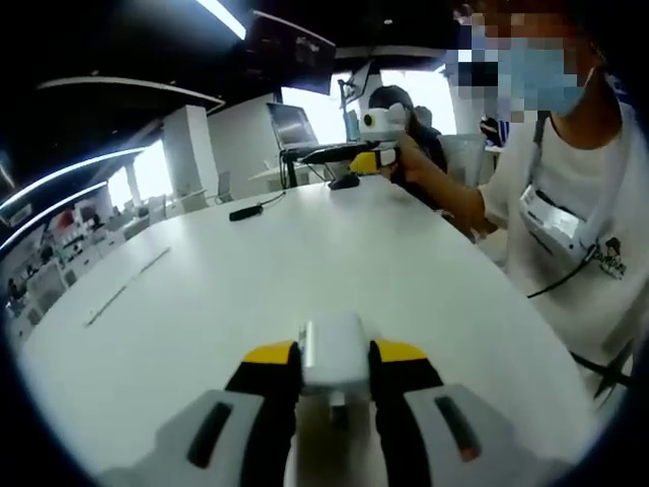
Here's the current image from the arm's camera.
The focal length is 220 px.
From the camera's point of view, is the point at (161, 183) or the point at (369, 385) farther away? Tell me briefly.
The point at (161, 183), by depth.
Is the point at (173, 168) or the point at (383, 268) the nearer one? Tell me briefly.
The point at (383, 268) is the nearer one.
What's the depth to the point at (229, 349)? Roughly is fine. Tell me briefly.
14 cm or so.
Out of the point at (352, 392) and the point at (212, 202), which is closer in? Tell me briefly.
Going with the point at (352, 392).
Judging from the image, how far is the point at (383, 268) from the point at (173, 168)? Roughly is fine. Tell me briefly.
Looks like 479 cm.
